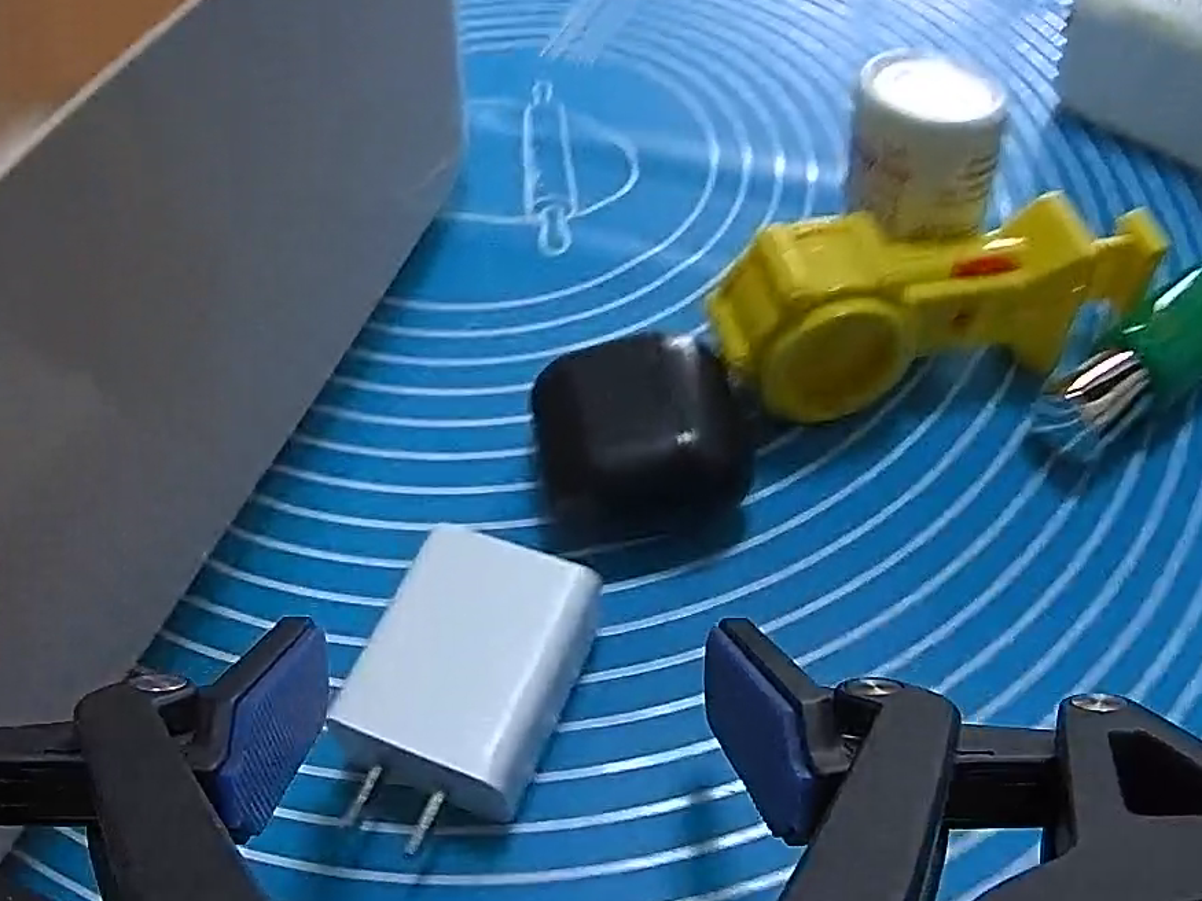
Does a band rising from the image's bottom edge touch the tissue pack before it touches the white charger plug?
no
If the tissue pack and the white charger plug were packed into a tray keeping their left-to-right order from the photo, which end would the white charger plug go in, left or right?
left
Which side edge of the image is the white charger plug not nearer to than the tissue pack, right or left?
right
